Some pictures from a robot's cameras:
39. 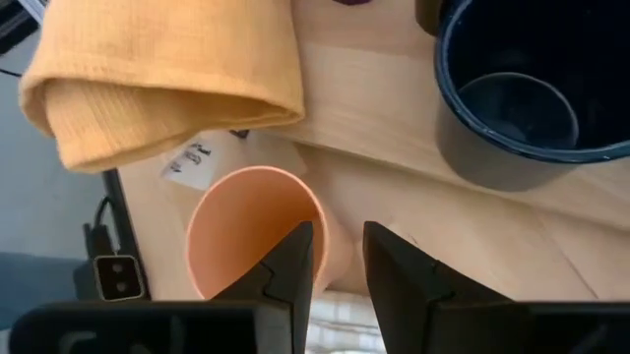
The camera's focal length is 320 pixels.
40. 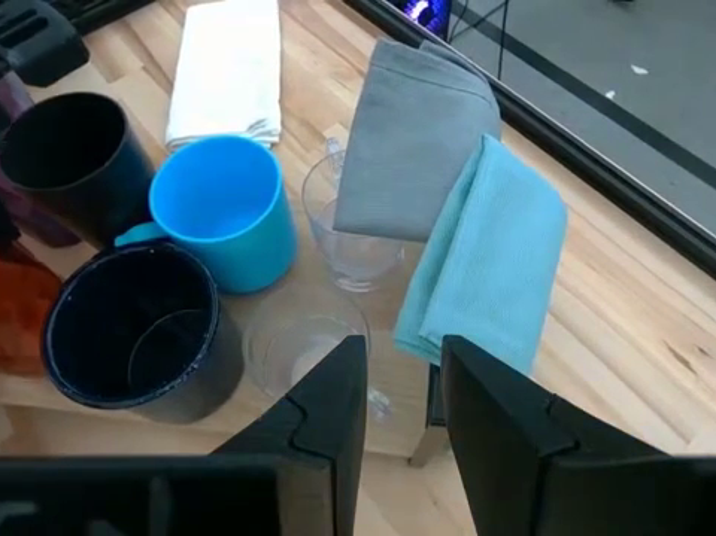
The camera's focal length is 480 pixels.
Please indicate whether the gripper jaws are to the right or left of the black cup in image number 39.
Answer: left
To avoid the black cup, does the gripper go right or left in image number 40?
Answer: right
